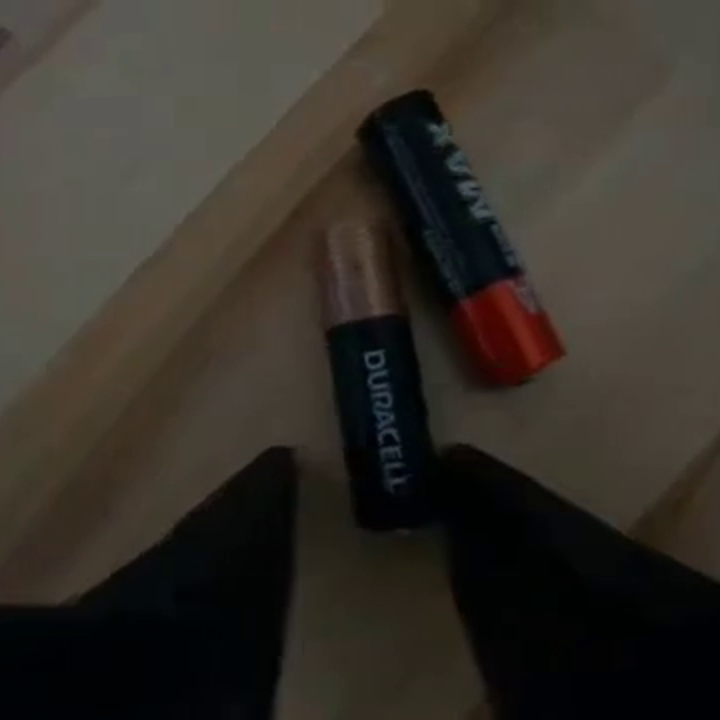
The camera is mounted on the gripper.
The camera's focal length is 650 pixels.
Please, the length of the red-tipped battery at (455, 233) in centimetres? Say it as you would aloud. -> five centimetres
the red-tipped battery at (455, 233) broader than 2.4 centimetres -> no
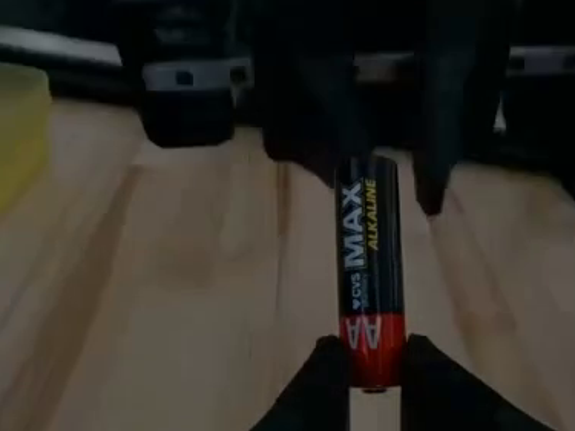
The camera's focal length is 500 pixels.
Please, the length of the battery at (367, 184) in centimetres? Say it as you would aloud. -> five centimetres
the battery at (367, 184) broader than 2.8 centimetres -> no
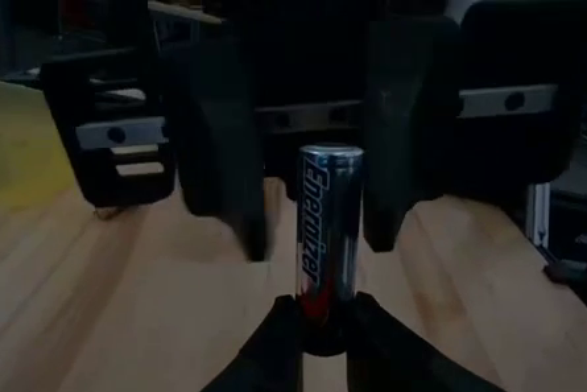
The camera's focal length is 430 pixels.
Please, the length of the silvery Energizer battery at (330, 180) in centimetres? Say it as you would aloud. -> four centimetres
